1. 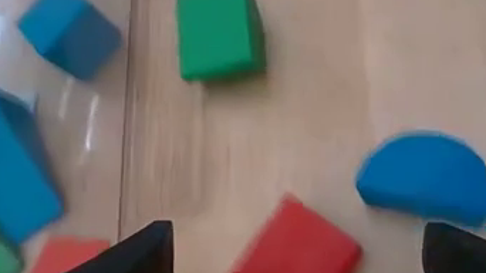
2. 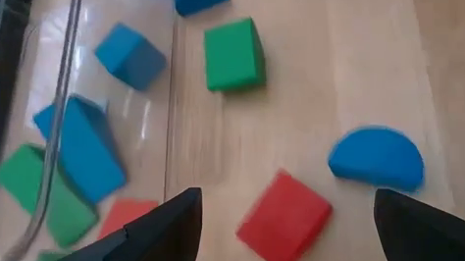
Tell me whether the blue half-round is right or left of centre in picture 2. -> right
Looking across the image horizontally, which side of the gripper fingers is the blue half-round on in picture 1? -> right
